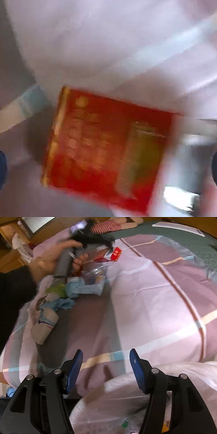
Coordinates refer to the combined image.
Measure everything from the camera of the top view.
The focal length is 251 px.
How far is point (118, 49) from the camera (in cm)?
18.2
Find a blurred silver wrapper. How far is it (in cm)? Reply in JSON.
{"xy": [190, 168], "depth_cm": 14.6}
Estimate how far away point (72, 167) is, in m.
0.121
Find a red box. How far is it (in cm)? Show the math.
Location: (109, 150)
Endpoints: (49, 137), (162, 165)
Apparent size = sqrt((162 - 49)^2 + (165 - 137)^2) = 116 px
True size ≈ 5.9 cm
Distance = focal length * true size / apparent size = 251 * 5.9 / 116 = 12.8 cm
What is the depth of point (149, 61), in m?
0.179
